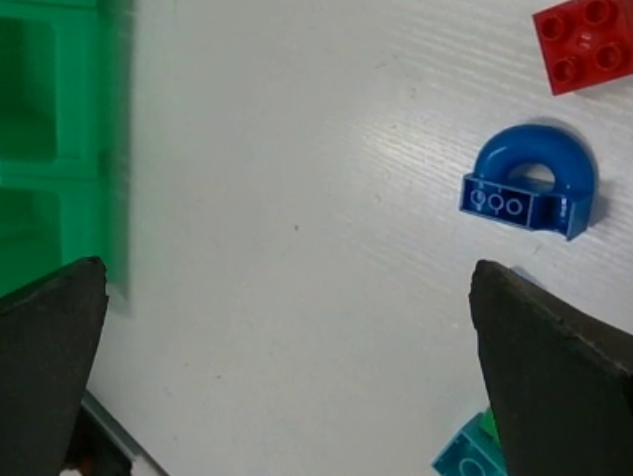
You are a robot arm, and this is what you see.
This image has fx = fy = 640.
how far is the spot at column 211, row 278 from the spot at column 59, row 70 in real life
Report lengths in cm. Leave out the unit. 17.5
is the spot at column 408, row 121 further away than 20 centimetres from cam yes
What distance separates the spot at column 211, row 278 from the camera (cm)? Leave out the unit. 43.8
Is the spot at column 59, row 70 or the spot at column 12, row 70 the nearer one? spot at column 59, row 70
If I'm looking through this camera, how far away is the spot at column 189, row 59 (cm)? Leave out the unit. 39.6
